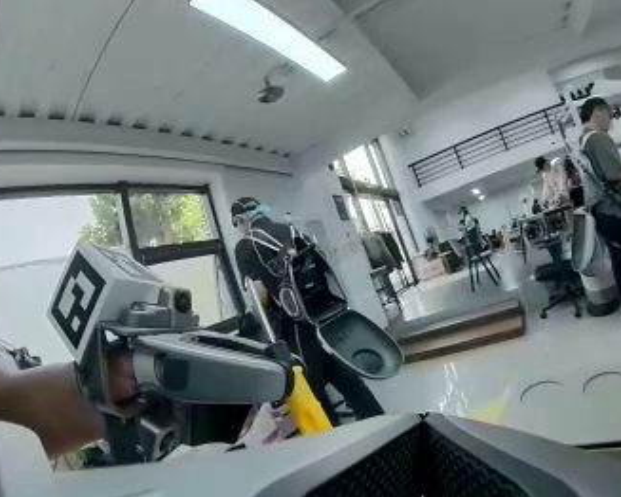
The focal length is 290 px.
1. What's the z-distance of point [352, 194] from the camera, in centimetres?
503.5 centimetres
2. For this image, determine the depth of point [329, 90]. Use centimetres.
274.9 centimetres
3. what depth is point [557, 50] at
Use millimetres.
1999 millimetres
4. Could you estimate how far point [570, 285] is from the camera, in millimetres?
1930 millimetres
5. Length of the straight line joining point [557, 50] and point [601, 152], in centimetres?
189.1 centimetres
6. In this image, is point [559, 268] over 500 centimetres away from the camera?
no
